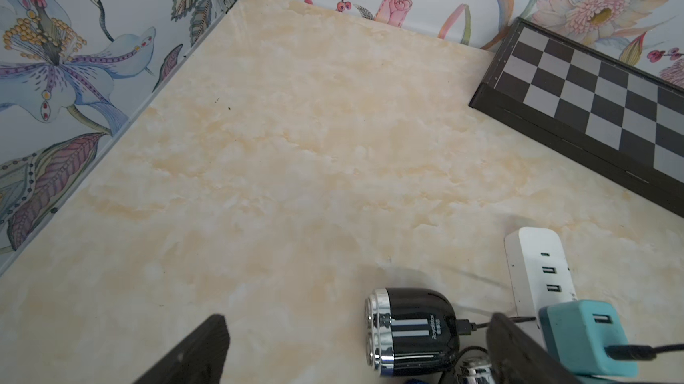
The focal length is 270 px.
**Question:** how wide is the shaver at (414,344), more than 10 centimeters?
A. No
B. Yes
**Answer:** A

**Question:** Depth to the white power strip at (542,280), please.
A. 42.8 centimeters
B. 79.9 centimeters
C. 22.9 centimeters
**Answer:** C

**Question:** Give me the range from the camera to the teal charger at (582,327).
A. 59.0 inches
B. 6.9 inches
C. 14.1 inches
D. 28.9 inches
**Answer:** B

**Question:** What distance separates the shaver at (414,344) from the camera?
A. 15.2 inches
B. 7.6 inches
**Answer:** B

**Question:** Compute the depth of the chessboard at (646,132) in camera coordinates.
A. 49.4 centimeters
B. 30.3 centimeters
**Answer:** B

